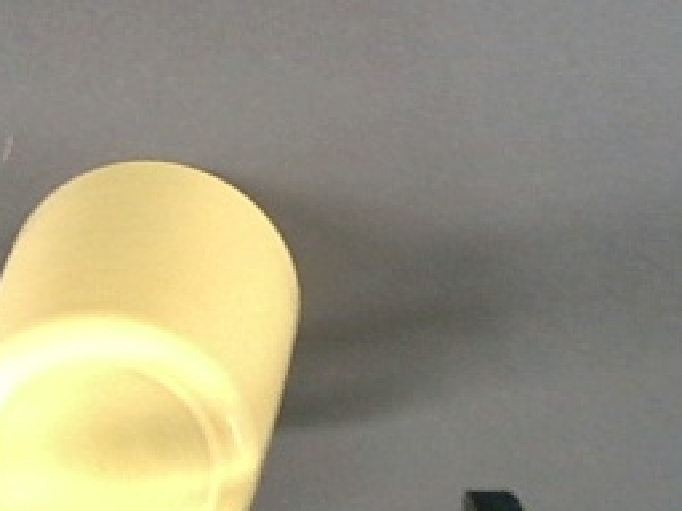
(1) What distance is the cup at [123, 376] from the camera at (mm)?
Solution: Approx. 173 millimetres
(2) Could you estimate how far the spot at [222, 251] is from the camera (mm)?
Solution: Approx. 210 millimetres
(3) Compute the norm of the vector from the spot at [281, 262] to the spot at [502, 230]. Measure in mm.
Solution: Approx. 57 millimetres
